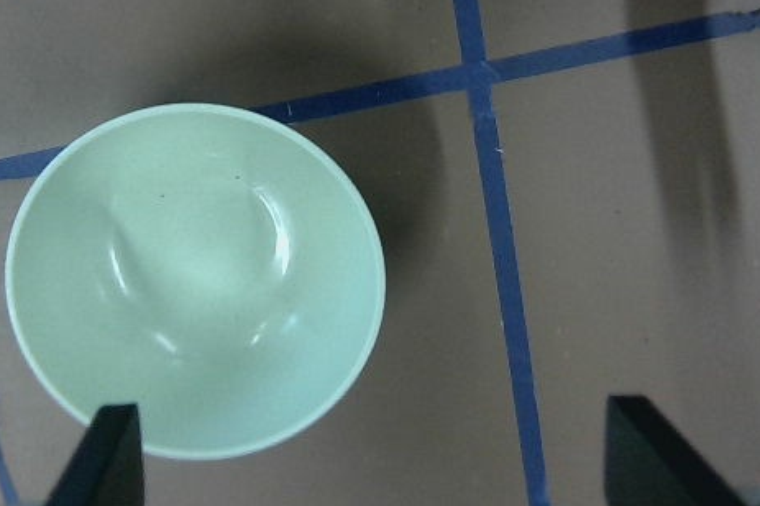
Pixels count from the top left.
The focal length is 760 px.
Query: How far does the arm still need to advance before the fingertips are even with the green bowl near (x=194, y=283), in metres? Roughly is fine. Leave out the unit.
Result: 0.17
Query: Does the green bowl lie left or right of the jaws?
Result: left
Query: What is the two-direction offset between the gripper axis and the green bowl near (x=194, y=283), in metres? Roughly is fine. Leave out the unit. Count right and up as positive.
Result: (-0.06, -0.02)
